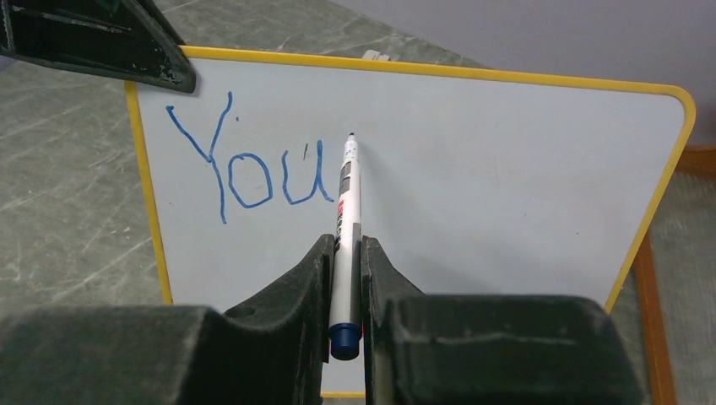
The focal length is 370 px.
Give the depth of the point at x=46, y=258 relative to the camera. around 14.9 inches
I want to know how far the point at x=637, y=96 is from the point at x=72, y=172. around 21.8 inches
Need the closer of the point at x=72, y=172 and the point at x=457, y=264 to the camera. the point at x=457, y=264
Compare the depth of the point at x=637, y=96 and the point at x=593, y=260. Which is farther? the point at x=593, y=260
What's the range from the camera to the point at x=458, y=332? around 1.3 inches
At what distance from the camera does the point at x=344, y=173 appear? around 7.0 inches
